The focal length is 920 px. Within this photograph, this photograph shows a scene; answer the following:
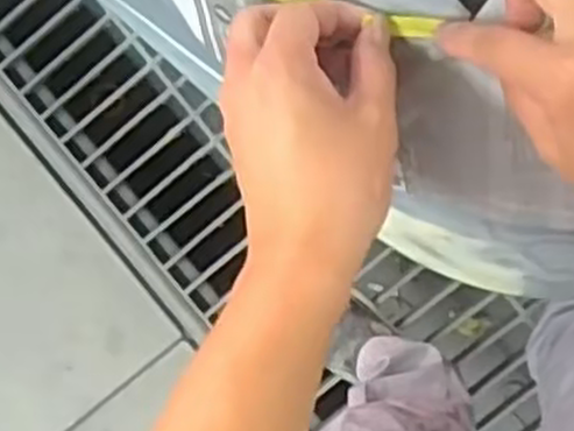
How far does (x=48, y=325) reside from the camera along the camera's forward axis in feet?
4.28

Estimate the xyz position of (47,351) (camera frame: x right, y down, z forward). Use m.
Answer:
(-0.343, 0.193, 1.305)

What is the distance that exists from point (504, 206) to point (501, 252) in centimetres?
9.7

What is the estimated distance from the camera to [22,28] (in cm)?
127.8

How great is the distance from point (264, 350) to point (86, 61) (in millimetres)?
996

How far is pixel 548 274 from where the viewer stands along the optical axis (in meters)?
0.67

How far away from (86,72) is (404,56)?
900 millimetres

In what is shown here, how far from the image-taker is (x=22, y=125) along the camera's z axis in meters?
1.26

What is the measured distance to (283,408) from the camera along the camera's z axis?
1.184 feet

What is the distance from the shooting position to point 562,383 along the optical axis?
33.72 inches

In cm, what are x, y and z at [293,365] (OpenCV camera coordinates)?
(0.2, 5.9, 36.6)

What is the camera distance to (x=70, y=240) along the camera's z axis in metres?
1.29

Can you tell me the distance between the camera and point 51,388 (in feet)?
4.28

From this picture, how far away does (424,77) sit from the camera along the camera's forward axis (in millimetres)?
464

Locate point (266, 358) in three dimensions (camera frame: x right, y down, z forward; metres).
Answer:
(-0.008, 0.055, 0.358)

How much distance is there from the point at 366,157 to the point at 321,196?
2.7cm
